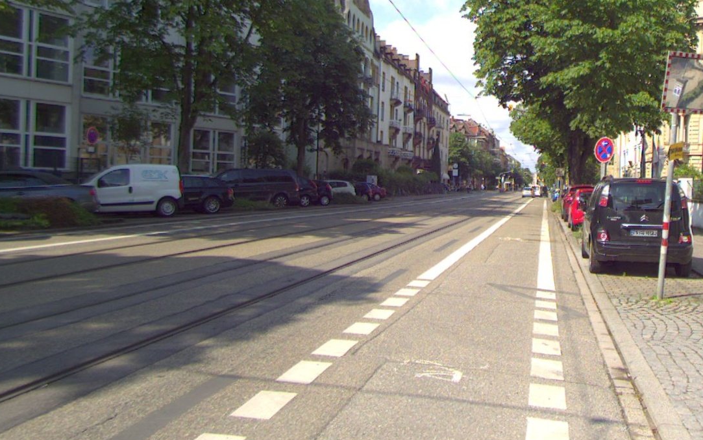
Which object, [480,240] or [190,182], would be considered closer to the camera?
[480,240]

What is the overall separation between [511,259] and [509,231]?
5.06 metres

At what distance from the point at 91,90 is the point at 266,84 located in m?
8.76

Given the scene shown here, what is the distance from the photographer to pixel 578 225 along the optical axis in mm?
17269

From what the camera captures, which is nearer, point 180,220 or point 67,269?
point 67,269

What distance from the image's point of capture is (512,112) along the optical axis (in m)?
68.2

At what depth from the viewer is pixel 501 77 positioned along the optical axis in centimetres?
3923

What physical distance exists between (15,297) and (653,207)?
880cm

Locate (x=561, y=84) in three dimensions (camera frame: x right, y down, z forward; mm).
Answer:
(11823, -7292, 34427)

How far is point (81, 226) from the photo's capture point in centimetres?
1407

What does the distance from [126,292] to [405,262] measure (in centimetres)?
402

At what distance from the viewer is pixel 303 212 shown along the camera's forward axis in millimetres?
18869

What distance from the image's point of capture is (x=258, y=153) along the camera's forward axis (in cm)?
4637

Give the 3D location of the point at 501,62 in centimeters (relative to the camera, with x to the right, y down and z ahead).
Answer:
(1014, -1028, 4194)

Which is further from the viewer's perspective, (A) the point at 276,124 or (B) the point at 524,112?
(B) the point at 524,112

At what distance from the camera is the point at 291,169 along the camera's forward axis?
31706 millimetres

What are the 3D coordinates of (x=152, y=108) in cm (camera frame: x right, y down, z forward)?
(-994, -548, 3432)

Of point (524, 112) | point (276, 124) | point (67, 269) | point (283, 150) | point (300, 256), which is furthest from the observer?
point (524, 112)

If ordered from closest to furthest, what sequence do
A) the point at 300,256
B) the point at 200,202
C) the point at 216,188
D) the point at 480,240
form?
the point at 300,256 → the point at 480,240 → the point at 200,202 → the point at 216,188

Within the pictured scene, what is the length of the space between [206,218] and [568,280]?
10.1 meters

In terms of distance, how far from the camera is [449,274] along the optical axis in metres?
8.62

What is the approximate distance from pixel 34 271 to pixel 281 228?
6.01 metres

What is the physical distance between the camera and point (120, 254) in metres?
9.93
